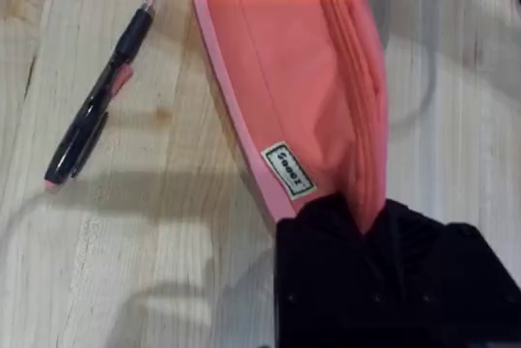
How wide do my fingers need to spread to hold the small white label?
Approx. 1.5 cm
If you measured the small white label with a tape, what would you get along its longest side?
Approx. 3.4 cm
